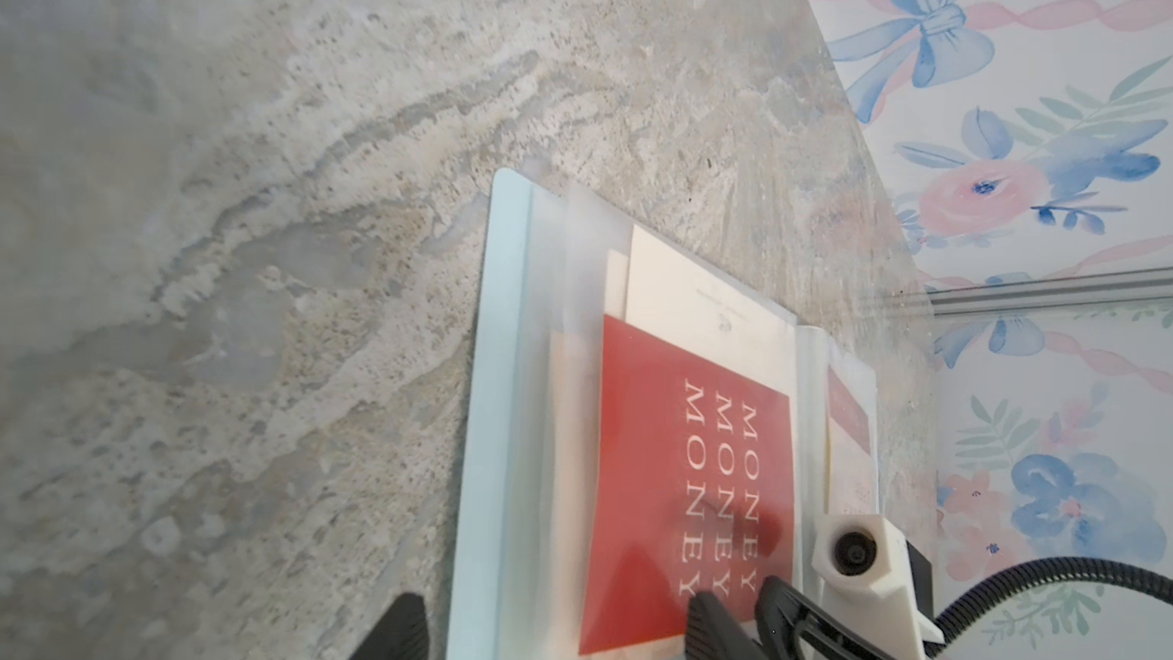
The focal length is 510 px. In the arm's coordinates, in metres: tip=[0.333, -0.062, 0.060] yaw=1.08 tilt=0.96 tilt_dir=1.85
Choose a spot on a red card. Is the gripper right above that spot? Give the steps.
Red card: at (697, 479)
Spot straight below the gripper: (421, 554)
Error right in the image ≈ 0.108 m
Error up in the image ≈ 0.008 m
Image right, in the arm's axes = (cos(yaw), sin(yaw)) = (cos(1.08), sin(1.08)) = (0.471, 0.882)
Image up, in the arm's axes = (-sin(yaw), cos(yaw)) = (-0.882, 0.471)
Move = error right · image right + error up · image up = 0.108 · (0.471, 0.882) + 0.008 · (-0.882, 0.471) = (0.044, 0.099) m
New position = tip + move = (0.333, -0.062) + (0.044, 0.099) = (0.377, 0.037) m
Length of the move = √(0.044² + 0.099²) = 0.108 m
Lined up (within 0.02 m)? 0.108 ≥ 0.02, so no
